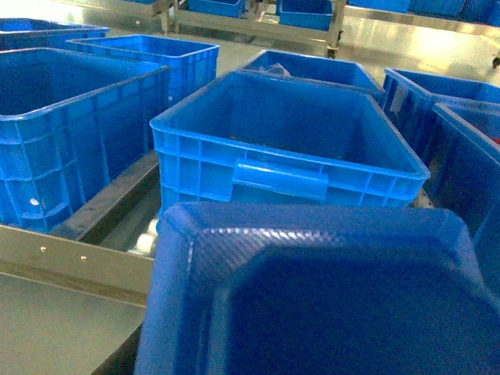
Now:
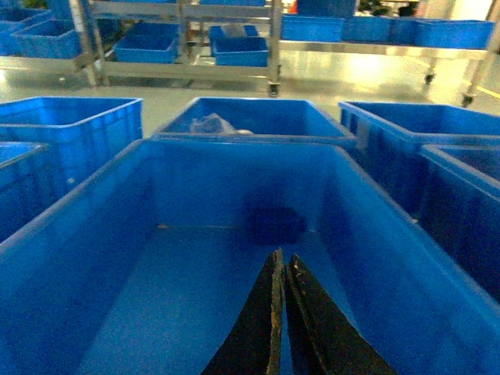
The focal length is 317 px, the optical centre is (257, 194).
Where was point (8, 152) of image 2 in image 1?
[145, 67]
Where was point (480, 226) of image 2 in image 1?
[455, 157]
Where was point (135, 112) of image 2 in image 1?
[213, 56]
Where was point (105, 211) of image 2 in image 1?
[210, 109]
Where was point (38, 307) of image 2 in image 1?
hidden
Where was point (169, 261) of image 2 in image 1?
hidden
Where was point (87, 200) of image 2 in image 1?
[205, 97]
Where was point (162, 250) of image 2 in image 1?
hidden
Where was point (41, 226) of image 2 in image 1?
[191, 100]
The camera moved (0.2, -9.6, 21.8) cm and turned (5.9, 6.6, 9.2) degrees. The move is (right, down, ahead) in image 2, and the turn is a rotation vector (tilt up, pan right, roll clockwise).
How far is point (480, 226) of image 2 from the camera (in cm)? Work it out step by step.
In image 1: (455, 157)
Lens distortion: small
Corrected for the turn = (455, 157) rotated by (-5.9, -6.6, -9.2) degrees = (401, 165)
Disparity in x = 401 - 480 = -79 px
Pixels from centre = 401 - 257 = 144 px
Depth = (focal length · move right - pixels from centre · move ahead) / disparity = (317 · 0.2 - 144 · 21.8) / (-79) = (63.4 - 3139.2) / (-79) = -3075.8 / (-79) = 38.9 cm
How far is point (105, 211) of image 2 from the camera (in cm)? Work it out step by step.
In image 1: (210, 109)
Lens distortion: small
Corrected for the turn = (210, 109) rotated by (-5.9, -6.6, -9.2) degrees = (163, 153)
Disparity in x = 163 - 105 = 58 px
Pixels from centre = 163 - 257 = -94 px
Depth = (focal length · move right - pixels from centre · move ahead) / disparity = (317 · 0.2 - (-94) · 21.8) / 58 = (63.4 - (-2049.2)) / 58 = 2112.6 / 58 = 36.4 cm
